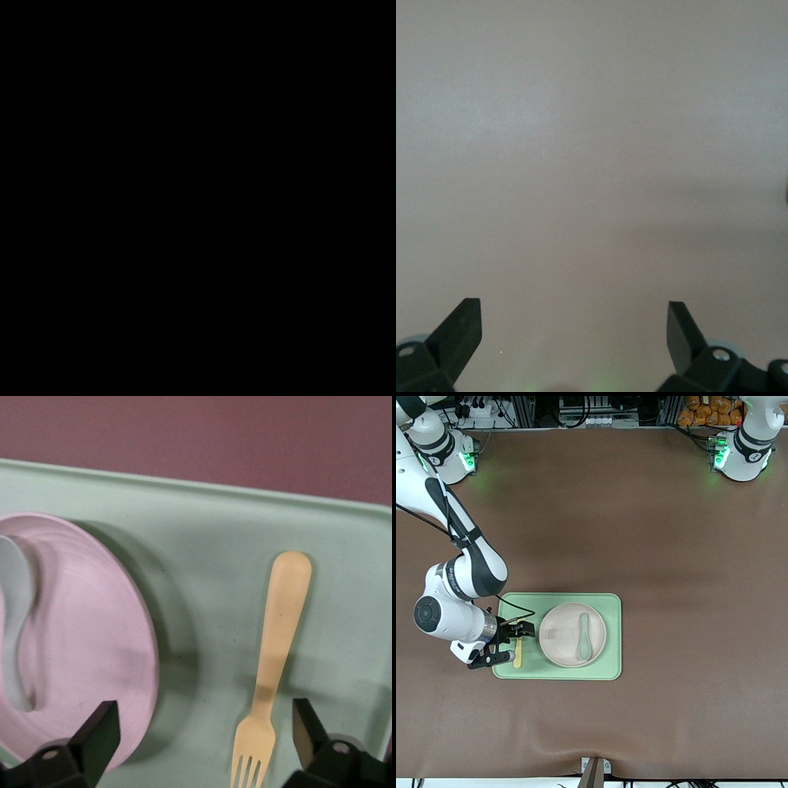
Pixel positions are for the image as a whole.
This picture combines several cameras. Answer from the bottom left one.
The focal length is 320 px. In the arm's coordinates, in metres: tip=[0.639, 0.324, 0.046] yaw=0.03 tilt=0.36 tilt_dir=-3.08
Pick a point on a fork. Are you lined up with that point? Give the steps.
Fork: pixel (275, 666)
Going straight down, the gripper lands at: (235, 675)
Error right in the picture ≈ 0.027 m
Error up in the picture ≈ 0.012 m
Picture right, in the arm's axes = (cos(yaw), sin(yaw)) = (cos(0.03), sin(0.03)) = (1.000, 0.030)
Picture up, in the arm's axes = (-sin(yaw), cos(yaw)) = (-0.030, 1.000)
Move = error right · picture right + error up · picture up = 0.027 · (1.000, 0.030) + 0.012 · (-0.030, 1.000) = (0.027, 0.013) m
Target = tip + move = (0.639, 0.324) + (0.027, 0.013) = (0.666, 0.337) m
Length of the move = √(0.027² + 0.013²) = 0.030 m
Lined up (within 0.02 m)? 0.030 ≥ 0.02, so no
